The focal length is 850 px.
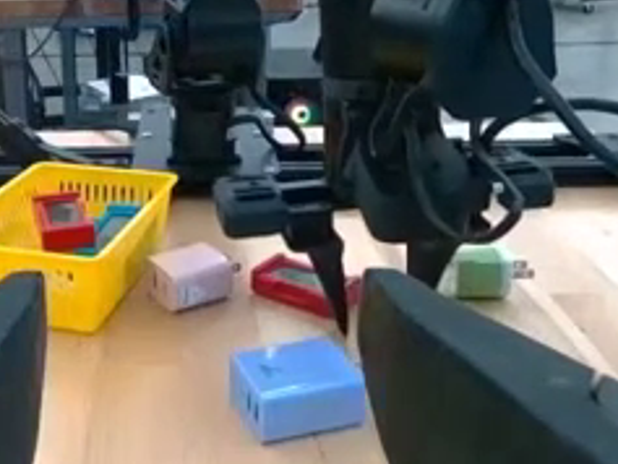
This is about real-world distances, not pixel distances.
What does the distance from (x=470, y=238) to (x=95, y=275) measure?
0.666ft

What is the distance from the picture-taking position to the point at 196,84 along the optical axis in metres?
0.697

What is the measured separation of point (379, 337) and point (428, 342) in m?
0.013

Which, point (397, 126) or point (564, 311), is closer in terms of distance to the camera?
point (397, 126)

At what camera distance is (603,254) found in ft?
2.119

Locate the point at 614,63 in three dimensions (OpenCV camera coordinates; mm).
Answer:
(1598, -918, 4912)

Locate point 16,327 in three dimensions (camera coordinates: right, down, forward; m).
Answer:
(-0.030, 0.010, 0.084)

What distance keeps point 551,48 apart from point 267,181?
0.539ft

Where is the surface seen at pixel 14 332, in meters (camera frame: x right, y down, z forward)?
(-0.030, 0.010, 0.084)

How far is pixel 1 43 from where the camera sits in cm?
193.1

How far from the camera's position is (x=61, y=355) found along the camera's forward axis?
0.480m

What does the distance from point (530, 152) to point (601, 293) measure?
251mm

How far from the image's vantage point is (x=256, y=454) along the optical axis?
16.34 inches

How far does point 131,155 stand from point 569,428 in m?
0.712

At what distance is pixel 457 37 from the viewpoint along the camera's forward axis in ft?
1.213

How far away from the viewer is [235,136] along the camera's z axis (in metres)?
0.737

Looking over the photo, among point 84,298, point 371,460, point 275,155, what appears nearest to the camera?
point 371,460

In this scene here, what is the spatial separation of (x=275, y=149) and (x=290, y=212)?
0.957ft

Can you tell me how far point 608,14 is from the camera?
5786 mm

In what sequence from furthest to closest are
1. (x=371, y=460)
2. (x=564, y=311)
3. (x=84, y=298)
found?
(x=564, y=311) → (x=84, y=298) → (x=371, y=460)

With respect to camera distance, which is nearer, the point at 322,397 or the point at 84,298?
the point at 322,397

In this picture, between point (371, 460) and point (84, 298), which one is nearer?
point (371, 460)

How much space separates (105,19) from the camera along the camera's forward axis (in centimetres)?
186.6
